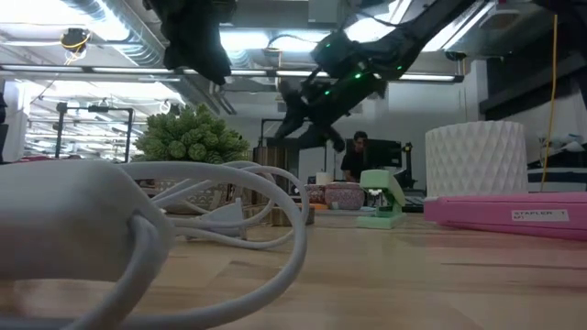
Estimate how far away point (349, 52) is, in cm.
53.0
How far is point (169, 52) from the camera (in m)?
0.449
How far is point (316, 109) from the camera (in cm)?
53.7
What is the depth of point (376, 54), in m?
0.490
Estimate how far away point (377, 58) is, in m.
0.490
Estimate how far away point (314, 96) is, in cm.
56.7
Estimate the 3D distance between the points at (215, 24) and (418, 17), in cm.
32.5
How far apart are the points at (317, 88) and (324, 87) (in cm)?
1.3
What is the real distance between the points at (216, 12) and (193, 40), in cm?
4.7
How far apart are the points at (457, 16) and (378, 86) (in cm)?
16.7
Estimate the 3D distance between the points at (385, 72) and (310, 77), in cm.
13.7
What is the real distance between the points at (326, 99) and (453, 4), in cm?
24.4
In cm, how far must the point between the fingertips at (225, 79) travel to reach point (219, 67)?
2.3
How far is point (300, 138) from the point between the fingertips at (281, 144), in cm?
4.1
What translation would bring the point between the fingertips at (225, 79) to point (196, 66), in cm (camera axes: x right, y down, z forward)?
-4.0, -1.8, 0.1
